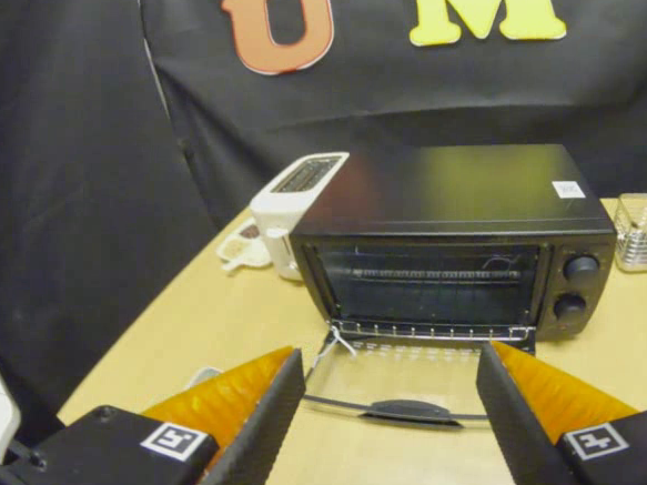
> Please tell me the depth of the dark door handle near (402, 411) as seen from the camera. (in metres) Return JSON.
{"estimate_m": 0.33}
> What depth would a depth sensor at the camera report for pixel (560, 17), in metres? Return JSON.
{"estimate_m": 0.45}
> Tell me the distance from the viewpoint to the black toaster oven near (452, 191). (in metres) Return JSON.
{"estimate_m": 0.35}
> in the picture how much farther away the white pop-up toaster near (291, 202) is than pixel (569, 160)
(in metres) Return JSON.
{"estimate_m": 0.15}
> How far does the camera sit from pixel (592, 79), in metres? Return JSON.
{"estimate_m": 0.49}
